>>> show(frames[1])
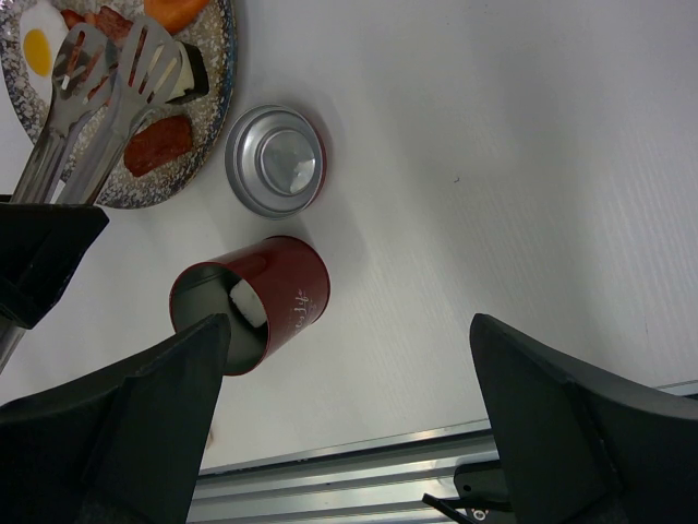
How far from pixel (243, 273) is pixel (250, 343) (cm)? 8 cm.
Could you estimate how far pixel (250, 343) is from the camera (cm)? 34 cm.
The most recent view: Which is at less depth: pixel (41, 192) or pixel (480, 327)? Pixel (480, 327).
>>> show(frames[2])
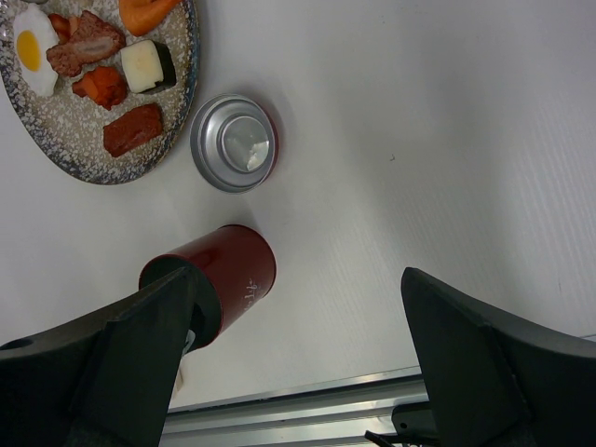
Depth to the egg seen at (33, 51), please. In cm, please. 38 cm.
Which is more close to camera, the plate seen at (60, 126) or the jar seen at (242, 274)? The jar.
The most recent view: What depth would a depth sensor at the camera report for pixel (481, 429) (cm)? 8 cm.
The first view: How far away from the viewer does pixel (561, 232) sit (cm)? 29 cm.
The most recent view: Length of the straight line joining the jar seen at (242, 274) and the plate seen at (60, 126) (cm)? 30 cm.
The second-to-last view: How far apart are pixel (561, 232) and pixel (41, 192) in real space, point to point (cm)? 35 cm.
